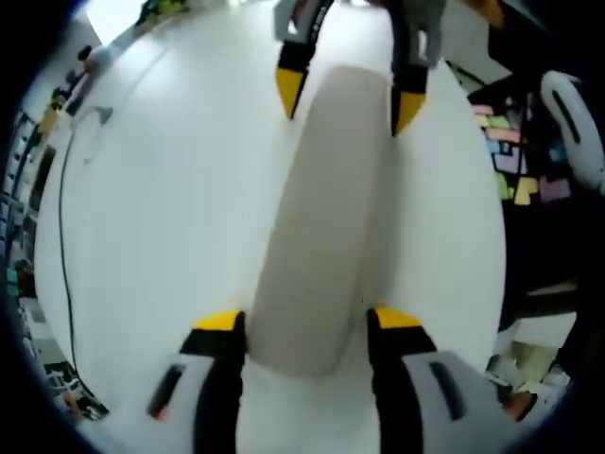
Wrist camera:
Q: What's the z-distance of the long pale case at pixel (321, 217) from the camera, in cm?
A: 10.3 cm
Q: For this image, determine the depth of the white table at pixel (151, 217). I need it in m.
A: 0.133 m
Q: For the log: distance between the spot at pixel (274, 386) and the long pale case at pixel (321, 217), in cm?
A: 12.5 cm
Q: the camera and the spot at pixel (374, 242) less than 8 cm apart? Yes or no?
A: no
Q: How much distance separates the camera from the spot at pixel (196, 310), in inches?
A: 4.6 in
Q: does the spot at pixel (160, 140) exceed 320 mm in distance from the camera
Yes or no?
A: no
